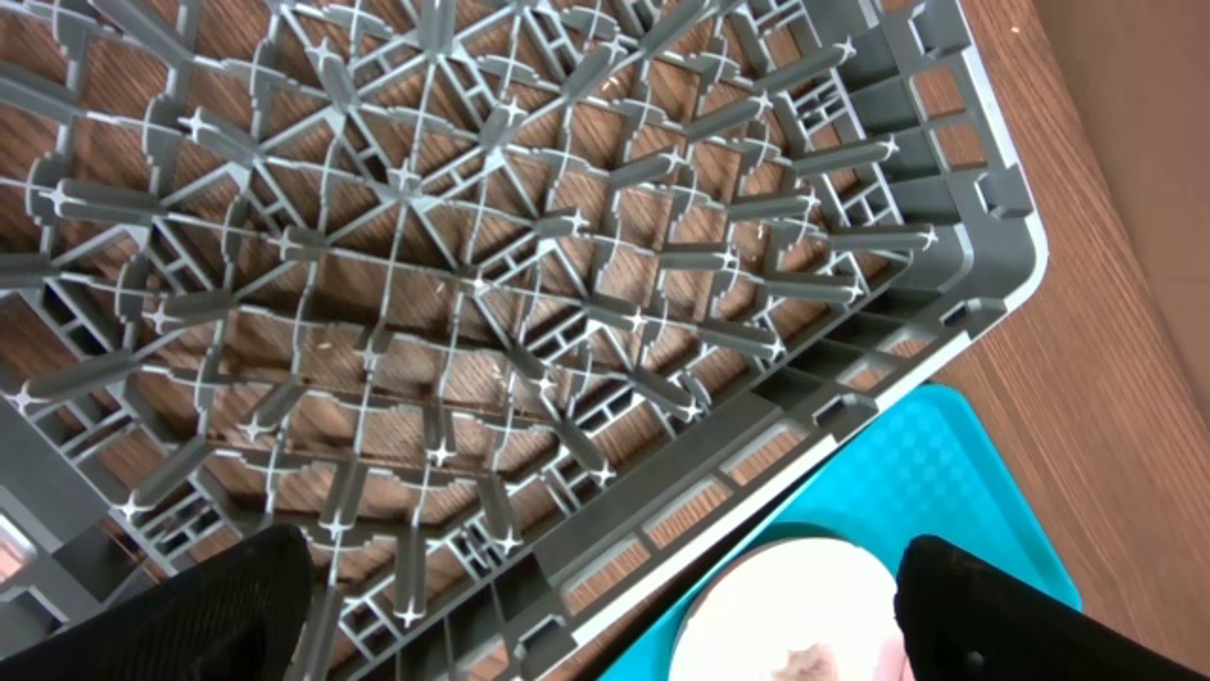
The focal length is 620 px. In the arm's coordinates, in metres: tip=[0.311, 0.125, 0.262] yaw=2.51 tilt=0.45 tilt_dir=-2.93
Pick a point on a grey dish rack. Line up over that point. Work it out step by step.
Grey dish rack: at (931, 210)
Spot straight below the gripper: (462, 348)
Offset right in the image: about 0.282 m
Offset up in the image: about 0.081 m
Image right, in the arm's axes = (cos(yaw), sin(yaw)) = (cos(2.51), sin(2.51)) = (-0.807, 0.590)
Image up, in the arm's axes = (-sin(yaw), cos(yaw)) = (-0.590, -0.807)
Move = offset right * image right + offset up * image up = 0.282 * (-0.807, 0.590) + 0.081 * (-0.590, -0.807) = (-0.275, 0.101) m
Goal = tip + move = (0.311, 0.125) + (-0.275, 0.101) = (0.036, 0.226) m
Length of the move = sqrt((-0.275)^2 + 0.101^2) = 0.293 m
Lined up before the move (within 0.02 m)? 0.293 >= 0.02, so no
